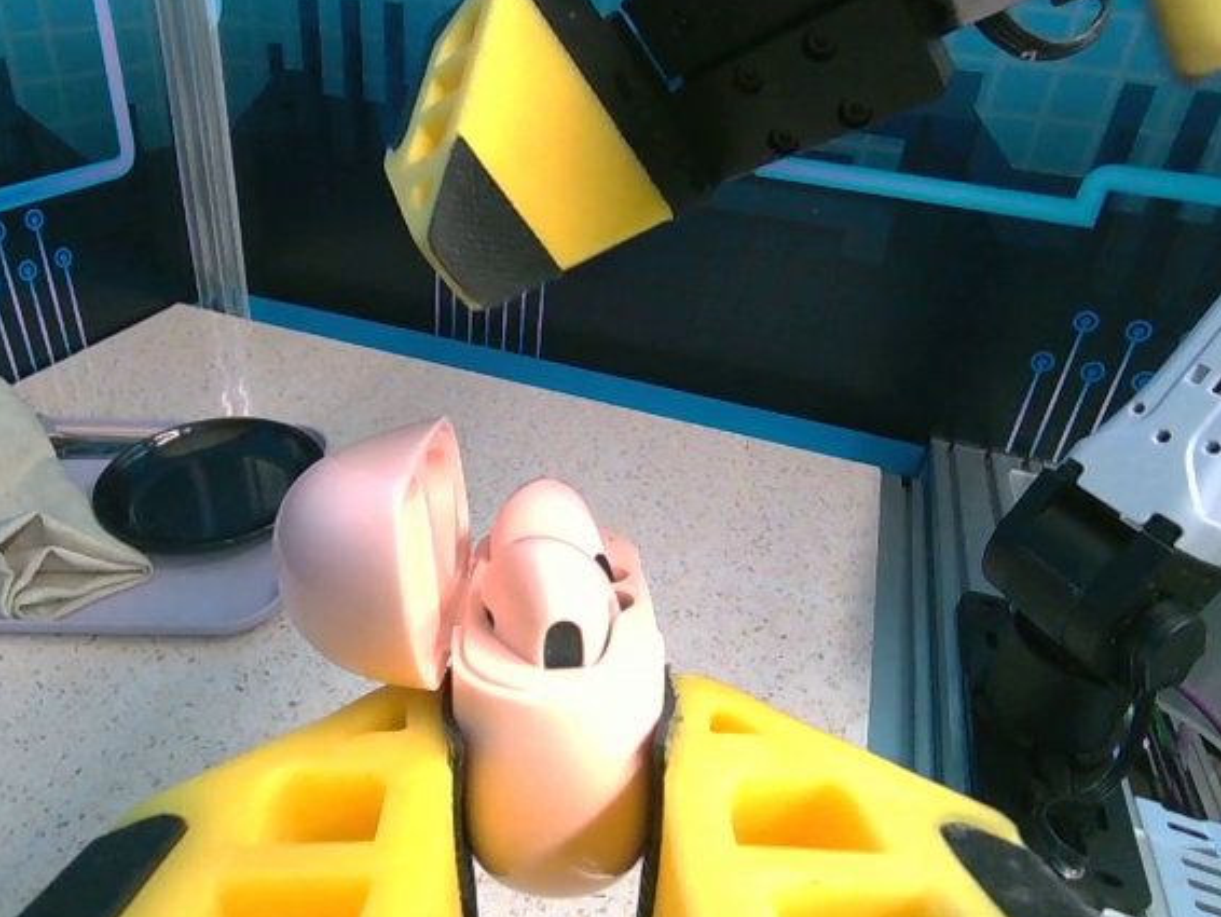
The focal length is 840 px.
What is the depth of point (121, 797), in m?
0.387
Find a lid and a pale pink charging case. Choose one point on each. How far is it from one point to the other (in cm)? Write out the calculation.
Lid: pixel (372, 529), depth ~ 7.3 cm
Pale pink charging case: pixel (387, 585), depth ~ 7.2 cm
Difference across the image ~ 0.5 cm
Depth difference = 7.3 - 7.2 = 0.1 cm
Total distance = sqrt(difference across the image**2 + depth difference**2) = sqrt(0.5**2 + 0.1**2) = 0.5 cm
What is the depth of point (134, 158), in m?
0.777
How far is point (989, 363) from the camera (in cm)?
67.9
